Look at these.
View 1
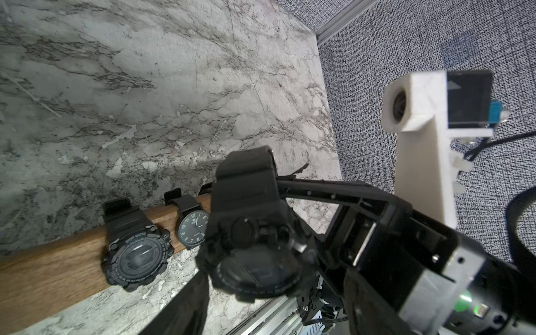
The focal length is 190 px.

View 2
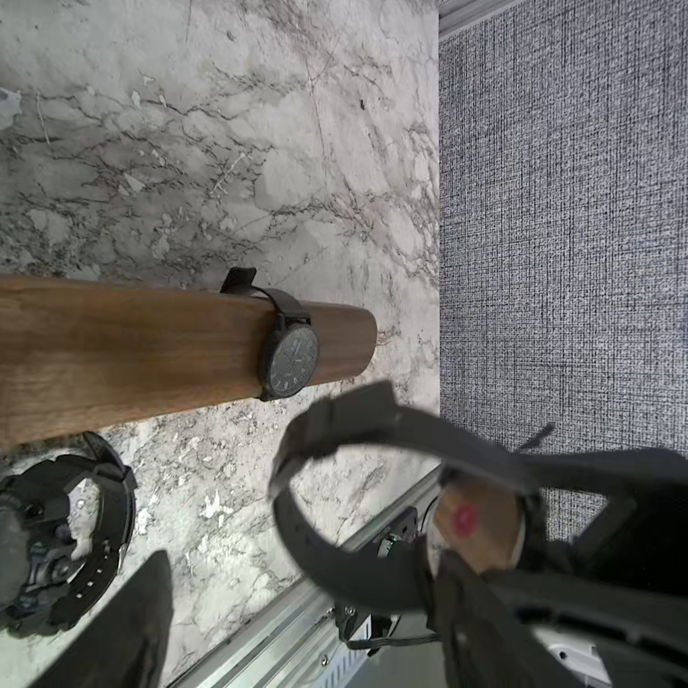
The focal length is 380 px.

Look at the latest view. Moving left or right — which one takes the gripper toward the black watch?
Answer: left
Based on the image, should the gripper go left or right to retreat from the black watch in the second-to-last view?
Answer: right
